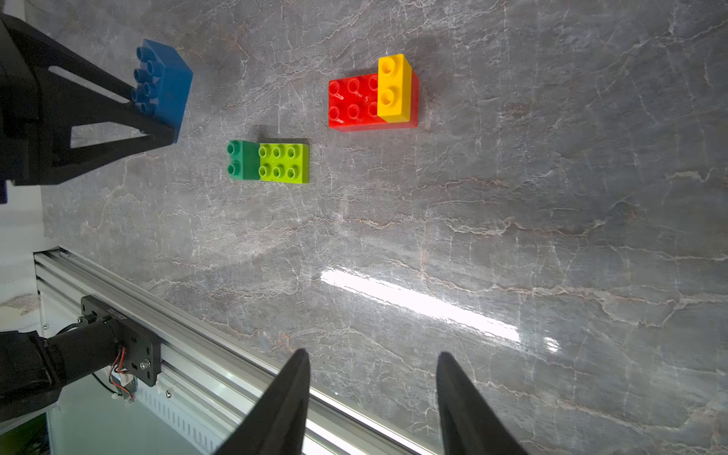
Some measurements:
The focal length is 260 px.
Which is closer to where the photo was taken from, the point at (289, 254) or the point at (583, 73)?
point at (583, 73)
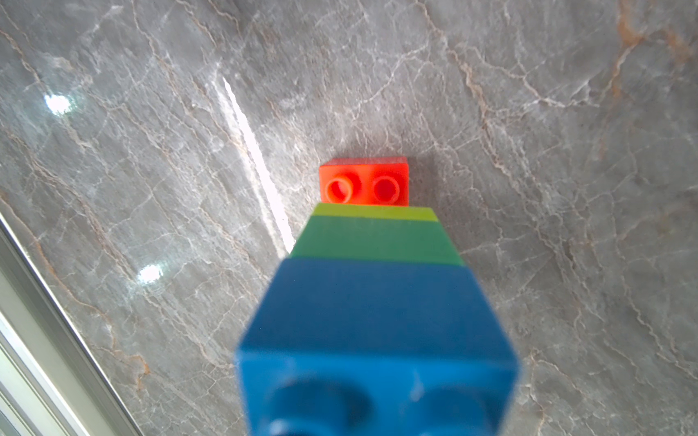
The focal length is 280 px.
Which is closer to where the photo was taken from, the point at (576, 183) or the point at (55, 422)?
point at (576, 183)
